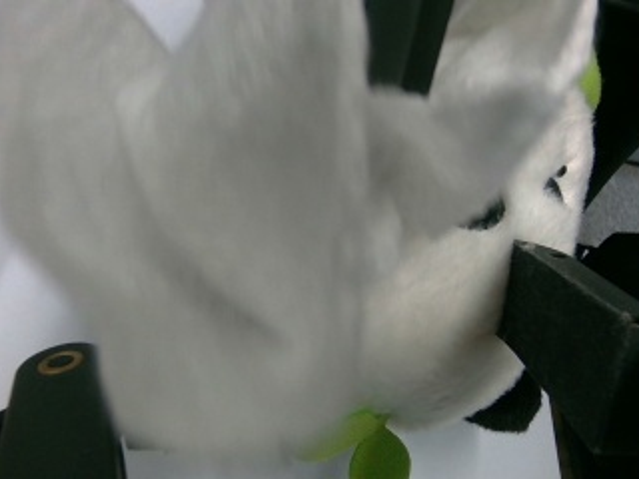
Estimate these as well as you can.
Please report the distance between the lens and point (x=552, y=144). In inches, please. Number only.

4.0

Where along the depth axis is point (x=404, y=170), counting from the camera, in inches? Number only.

3.1

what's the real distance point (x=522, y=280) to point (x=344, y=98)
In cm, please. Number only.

5.3

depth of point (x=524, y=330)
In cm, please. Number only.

8.7

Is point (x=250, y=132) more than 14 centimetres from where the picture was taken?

nope

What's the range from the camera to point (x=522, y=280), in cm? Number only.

8.9

